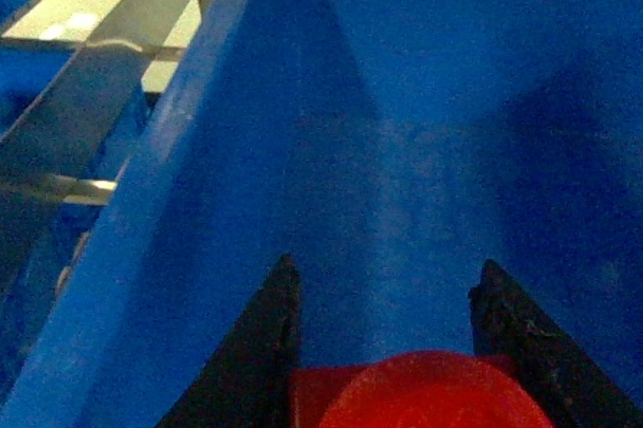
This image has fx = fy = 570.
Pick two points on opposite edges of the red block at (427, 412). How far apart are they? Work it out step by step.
Physical size ≈ 3.1 cm
Edge pixels: (291, 412), (544, 412)
Apparent size = 544 - 291 = 253 px
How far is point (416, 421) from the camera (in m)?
0.061
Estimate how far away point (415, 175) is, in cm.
42.6
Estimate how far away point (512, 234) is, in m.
0.388
